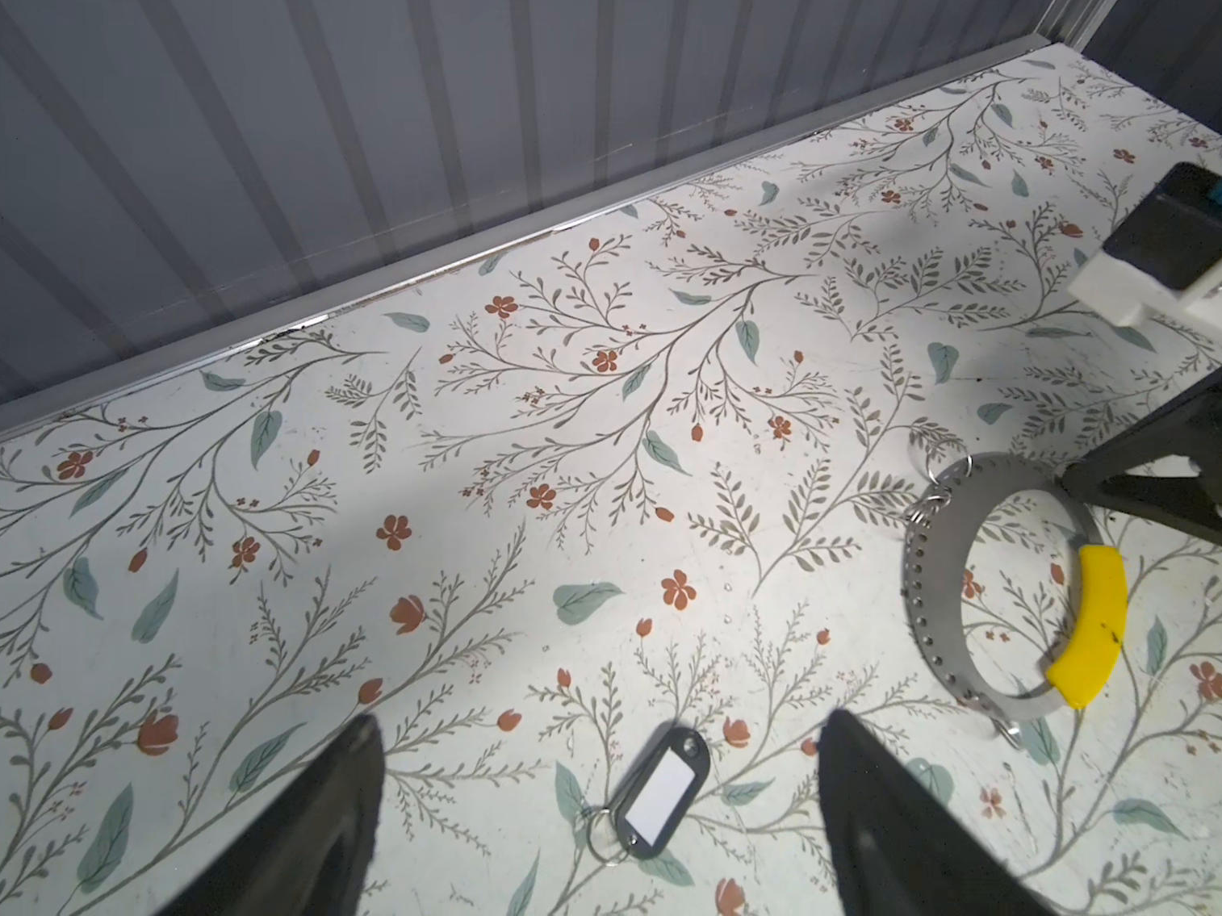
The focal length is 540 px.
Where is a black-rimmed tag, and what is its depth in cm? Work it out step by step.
Pixel: (666, 783)
Edges: (633, 774), (687, 808)
Size in pixels = √((687 - 633)² + (808 - 774)²) = 64 px
Real size ≈ 2.4 cm
Depth = focal length × real size / size in pixels = 540 × 2.4 / 64 = 20.2 cm
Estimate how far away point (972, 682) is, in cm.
24.4
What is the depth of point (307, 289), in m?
0.37
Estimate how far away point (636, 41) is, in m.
0.36
